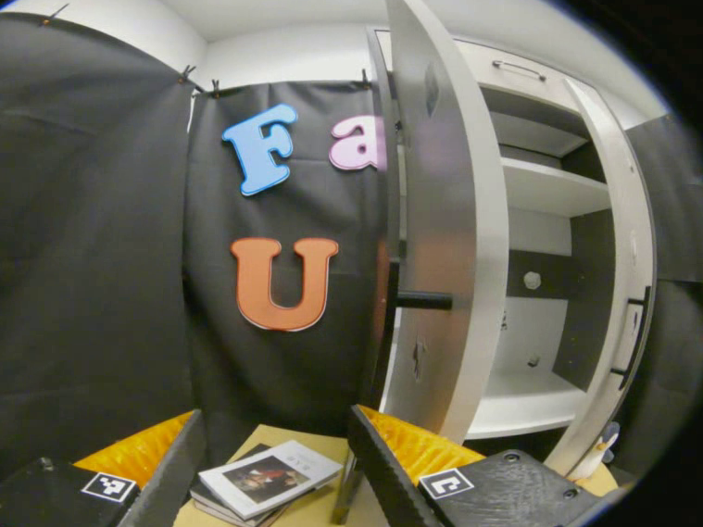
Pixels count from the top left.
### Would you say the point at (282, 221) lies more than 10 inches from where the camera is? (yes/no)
Yes

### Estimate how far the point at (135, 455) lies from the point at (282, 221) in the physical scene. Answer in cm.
Close to 84.5 centimetres.

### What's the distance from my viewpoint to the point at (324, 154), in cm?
The depth is 87.2 centimetres.

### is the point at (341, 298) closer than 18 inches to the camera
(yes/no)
No

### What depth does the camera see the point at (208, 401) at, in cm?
It's roughly 85.2 centimetres from the lens.

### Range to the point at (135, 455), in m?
About 0.066 metres.

